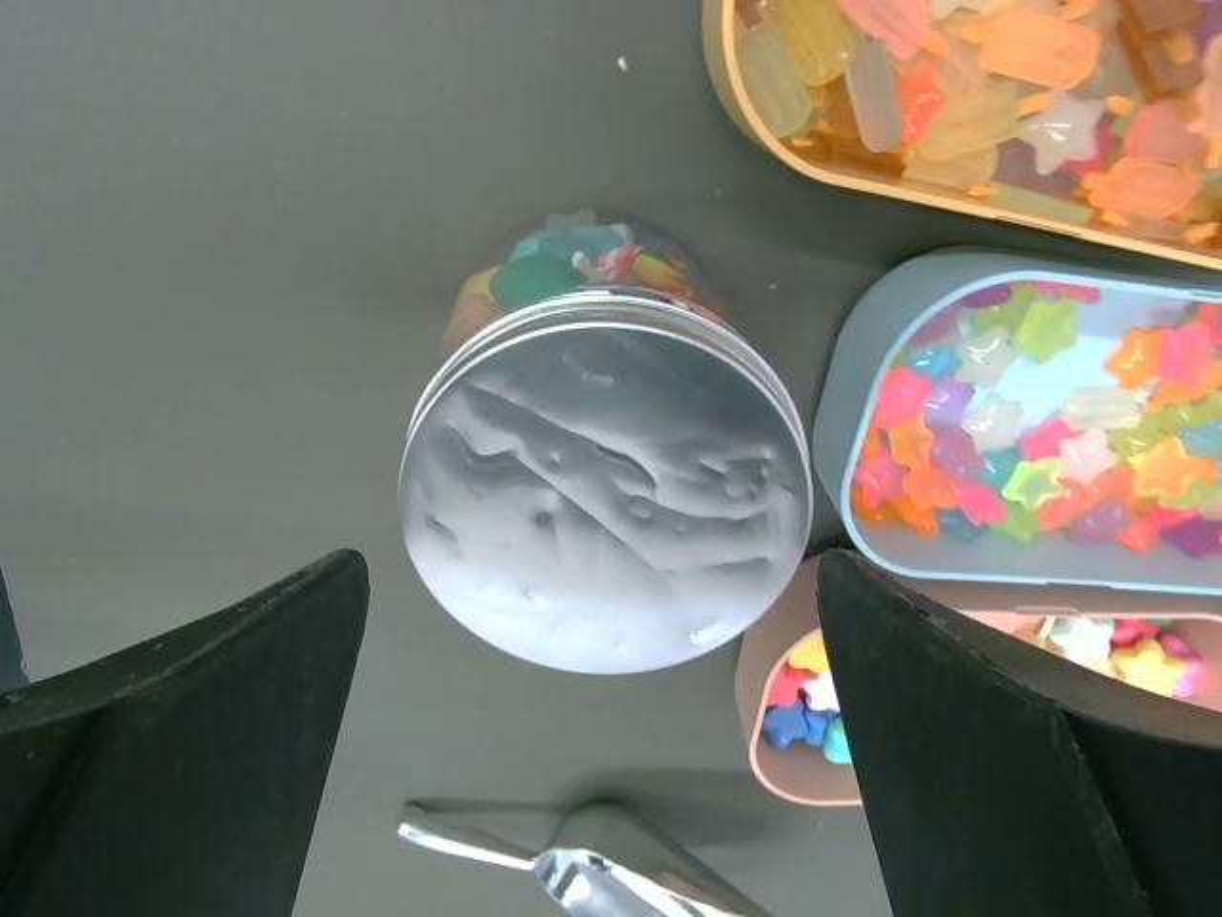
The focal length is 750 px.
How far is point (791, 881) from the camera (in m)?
0.396
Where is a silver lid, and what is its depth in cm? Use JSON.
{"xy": [604, 476], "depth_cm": 14.6}
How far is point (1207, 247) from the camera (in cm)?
21.1
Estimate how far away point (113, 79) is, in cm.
19.9
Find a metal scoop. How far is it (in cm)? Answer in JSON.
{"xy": [608, 864], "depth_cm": 31.4}
